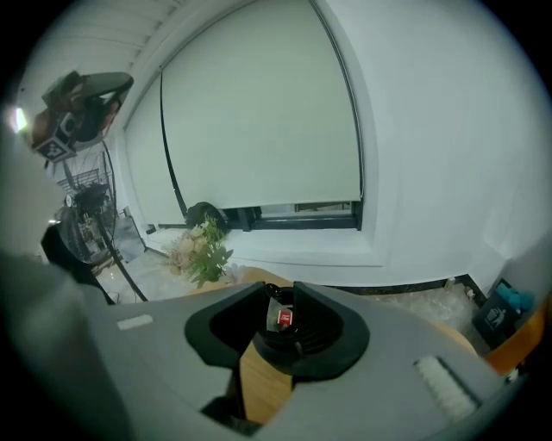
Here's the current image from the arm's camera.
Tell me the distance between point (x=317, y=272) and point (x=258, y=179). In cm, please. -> Approximately 73.1 centimeters
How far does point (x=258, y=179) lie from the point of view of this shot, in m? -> Approximately 0.886 meters
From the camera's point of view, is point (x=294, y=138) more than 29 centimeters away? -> Yes
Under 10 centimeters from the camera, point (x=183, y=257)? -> No
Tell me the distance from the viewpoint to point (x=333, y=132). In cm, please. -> Approximately 61.9 centimeters
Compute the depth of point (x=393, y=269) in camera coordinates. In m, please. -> Approximately 0.582 meters
